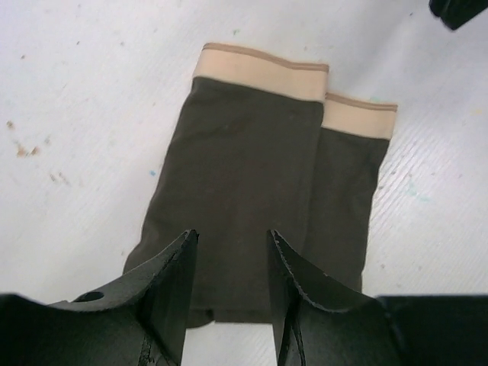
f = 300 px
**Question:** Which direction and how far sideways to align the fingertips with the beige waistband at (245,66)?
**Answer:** It's 6 millimetres to the right.

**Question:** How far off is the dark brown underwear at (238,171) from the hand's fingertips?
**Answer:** I estimate 126 millimetres.

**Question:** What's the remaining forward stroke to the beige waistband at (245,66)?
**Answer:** It's 193 millimetres.

